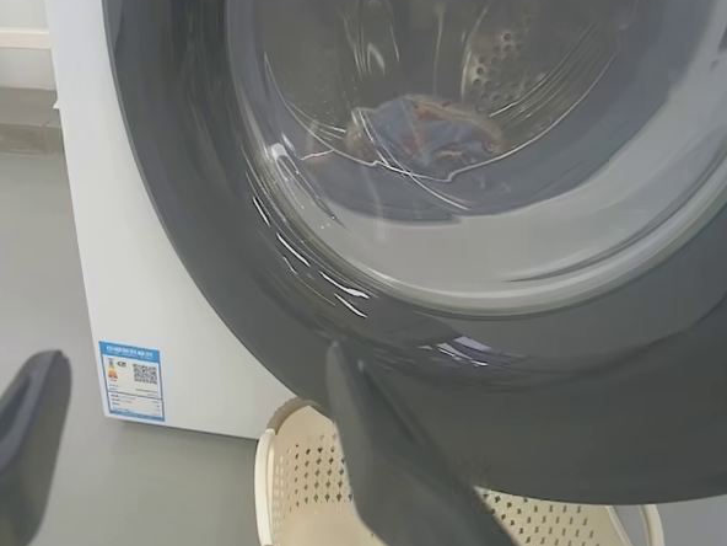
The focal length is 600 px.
Are the camera and point x=237, y=150 separated by more than 200 mm? (Y/N)
Answer:
Y.
How far apart, point to point, are point x=138, y=507 and point x=264, y=539?
Answer:
About 234 mm.
Estimate the camera's range to point x=138, y=507.
Answer:
About 588 mm.
What is the distance between the camera and point x=97, y=320?
Answer:
About 579 mm.
What is the distance between the camera and point x=242, y=411?
Answer:
About 641 mm.
What distance is point x=299, y=450 from the camera at?
Answer:
About 584 mm.
How far away from the viewer does point x=264, y=539 sit?
Answer:
About 428 mm.
what depth is point x=716, y=478 at
Answer:
About 305 mm.
